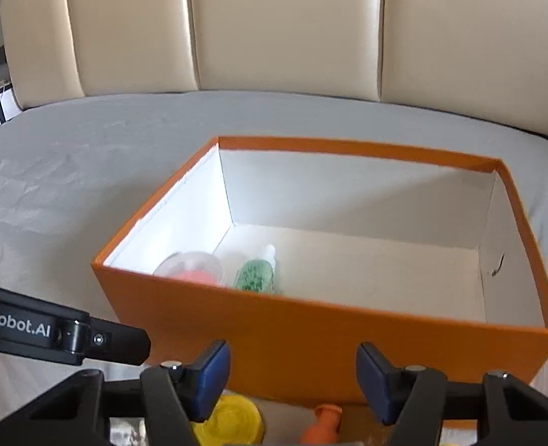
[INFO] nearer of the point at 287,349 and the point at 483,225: point at 287,349
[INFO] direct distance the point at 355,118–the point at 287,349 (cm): 58.1
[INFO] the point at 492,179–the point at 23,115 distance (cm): 140.8
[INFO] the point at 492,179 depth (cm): 32.0
